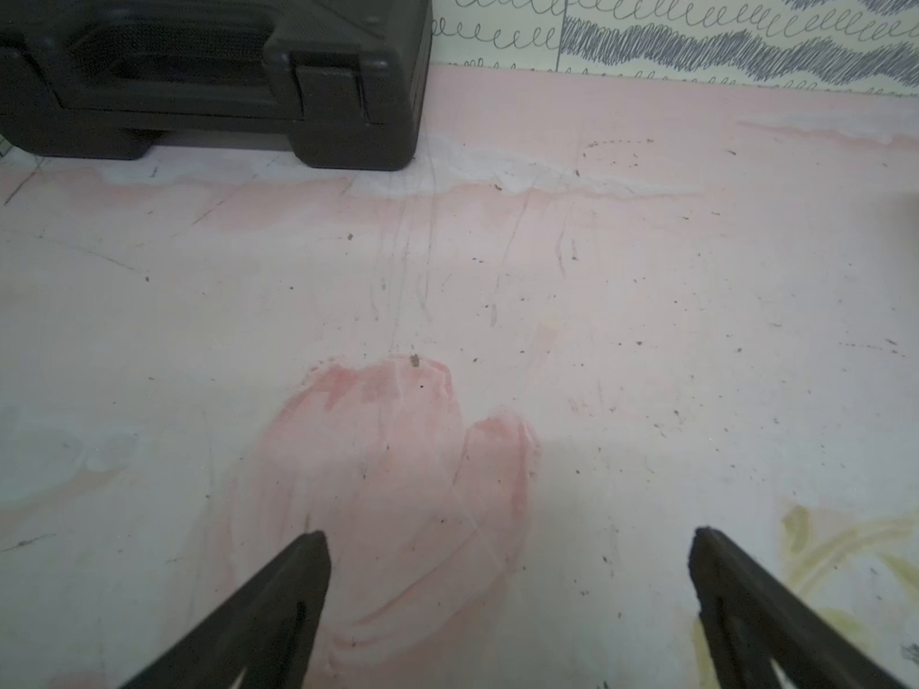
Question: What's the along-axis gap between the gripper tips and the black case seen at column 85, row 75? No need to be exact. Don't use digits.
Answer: One hundred seventy-two millimetres.

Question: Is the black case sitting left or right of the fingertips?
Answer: Left.

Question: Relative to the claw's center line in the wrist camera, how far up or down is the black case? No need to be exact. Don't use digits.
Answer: One hundred ten millimetres up.

